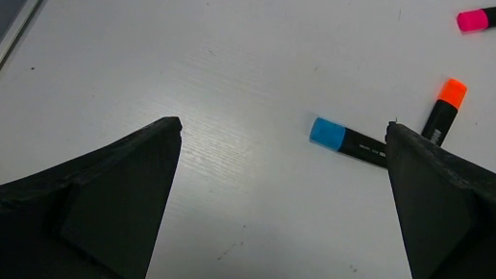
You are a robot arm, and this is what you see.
how far is the hand from the blue cap at the finger tips
In mm, please. -> Roughly 250 millimeters.
Give the lateral move that would center the gripper on the orange-capped highlighter @ (451, 97). In mm, please. -> Just about 183 millimeters to the right.
How far forward, along the gripper's axis, is the pink-capped highlighter @ (489, 17) from the tips of the jaws? In mm, please. -> That'd be 288 millimeters.
